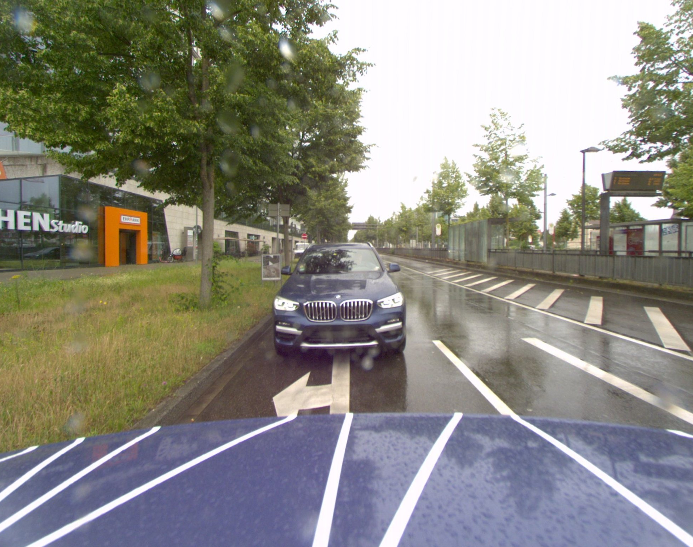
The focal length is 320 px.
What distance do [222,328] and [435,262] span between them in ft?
78.3

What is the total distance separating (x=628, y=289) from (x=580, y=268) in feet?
6.65

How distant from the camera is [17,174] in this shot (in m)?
15.8

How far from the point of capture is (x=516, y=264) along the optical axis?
1537 cm

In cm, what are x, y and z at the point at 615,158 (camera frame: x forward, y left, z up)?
(854, -736, 315)

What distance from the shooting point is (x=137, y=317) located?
22.0 ft

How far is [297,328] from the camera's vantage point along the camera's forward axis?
395 centimetres

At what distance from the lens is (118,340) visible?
4.91m

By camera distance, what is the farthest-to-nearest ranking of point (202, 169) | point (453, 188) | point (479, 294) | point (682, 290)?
1. point (453, 188)
2. point (479, 294)
3. point (682, 290)
4. point (202, 169)

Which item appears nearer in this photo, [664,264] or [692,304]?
[692,304]

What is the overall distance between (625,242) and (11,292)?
1277 inches

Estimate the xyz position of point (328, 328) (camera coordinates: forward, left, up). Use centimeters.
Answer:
(388, 21, -64)

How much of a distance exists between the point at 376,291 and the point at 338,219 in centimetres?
3210

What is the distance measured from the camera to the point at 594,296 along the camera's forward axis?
376 inches

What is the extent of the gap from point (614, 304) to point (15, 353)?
1232 cm

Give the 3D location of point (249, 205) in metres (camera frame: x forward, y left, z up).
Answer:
(16.21, 4.90, 3.48)

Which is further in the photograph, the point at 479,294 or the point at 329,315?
the point at 479,294

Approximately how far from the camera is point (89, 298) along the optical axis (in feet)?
27.6

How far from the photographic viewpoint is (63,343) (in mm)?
4712

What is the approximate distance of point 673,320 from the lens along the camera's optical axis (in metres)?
7.37

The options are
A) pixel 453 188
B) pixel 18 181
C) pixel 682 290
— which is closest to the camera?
pixel 682 290

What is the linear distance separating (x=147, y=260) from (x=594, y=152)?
93.4 feet

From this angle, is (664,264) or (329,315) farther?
(664,264)
